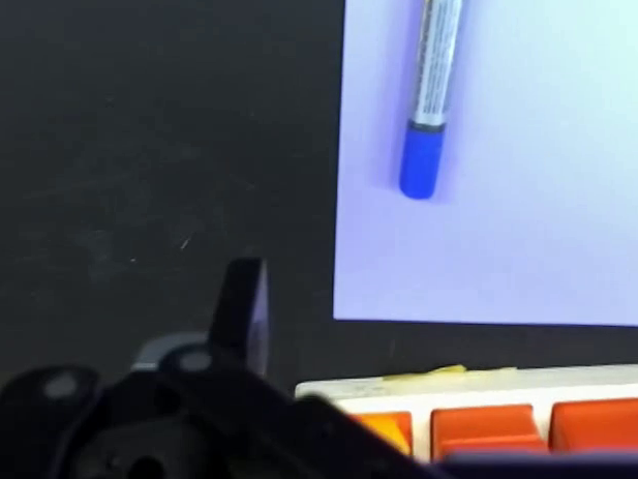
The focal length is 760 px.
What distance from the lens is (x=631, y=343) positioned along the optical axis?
1.386 ft

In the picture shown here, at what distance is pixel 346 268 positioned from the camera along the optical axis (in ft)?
1.296

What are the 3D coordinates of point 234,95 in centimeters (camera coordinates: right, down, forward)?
(-3.9, -6.6, 34.7)

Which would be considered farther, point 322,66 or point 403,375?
point 403,375

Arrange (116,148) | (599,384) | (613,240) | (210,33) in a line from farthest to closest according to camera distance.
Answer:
(599,384) > (613,240) > (116,148) > (210,33)

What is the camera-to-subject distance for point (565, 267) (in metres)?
0.394

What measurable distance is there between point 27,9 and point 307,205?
0.507 feet

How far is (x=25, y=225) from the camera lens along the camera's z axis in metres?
0.384

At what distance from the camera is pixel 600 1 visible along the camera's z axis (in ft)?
1.050

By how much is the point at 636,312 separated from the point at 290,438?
1.192ft

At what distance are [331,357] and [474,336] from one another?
3.15 inches

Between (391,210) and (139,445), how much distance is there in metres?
0.275

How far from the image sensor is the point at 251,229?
38.5 cm

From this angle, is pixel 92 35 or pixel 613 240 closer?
pixel 92 35

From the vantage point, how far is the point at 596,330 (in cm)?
41.8

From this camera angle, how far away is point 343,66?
33.7 cm

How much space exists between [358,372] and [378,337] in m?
0.027

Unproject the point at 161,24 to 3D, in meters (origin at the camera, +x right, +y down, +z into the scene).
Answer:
(-0.069, -0.094, 0.329)

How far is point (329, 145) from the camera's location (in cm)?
36.0

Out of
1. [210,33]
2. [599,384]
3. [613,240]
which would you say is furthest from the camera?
[599,384]

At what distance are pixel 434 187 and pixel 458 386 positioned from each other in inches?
5.16

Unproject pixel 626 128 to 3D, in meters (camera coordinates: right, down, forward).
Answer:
(0.144, -0.052, 0.352)
